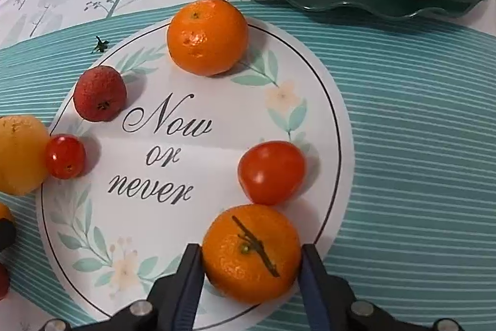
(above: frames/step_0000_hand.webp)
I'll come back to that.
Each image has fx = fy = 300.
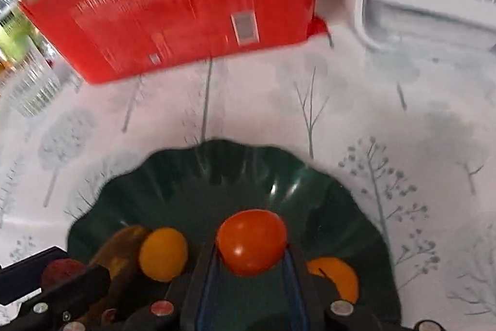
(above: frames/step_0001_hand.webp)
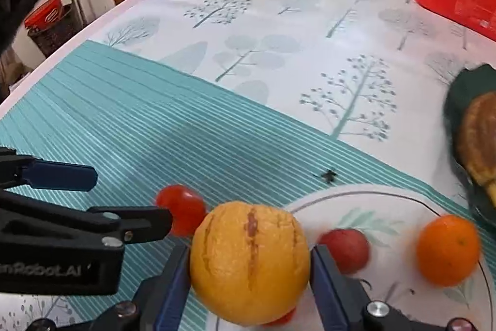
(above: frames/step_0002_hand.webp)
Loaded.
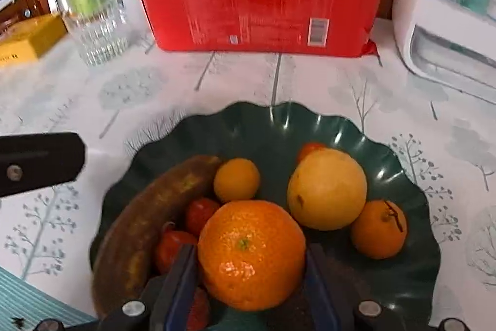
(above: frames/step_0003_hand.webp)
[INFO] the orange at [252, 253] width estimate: 42mm.
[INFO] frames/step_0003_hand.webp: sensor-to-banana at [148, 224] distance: 177mm.
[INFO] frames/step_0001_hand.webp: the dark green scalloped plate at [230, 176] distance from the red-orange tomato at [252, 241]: 105mm.
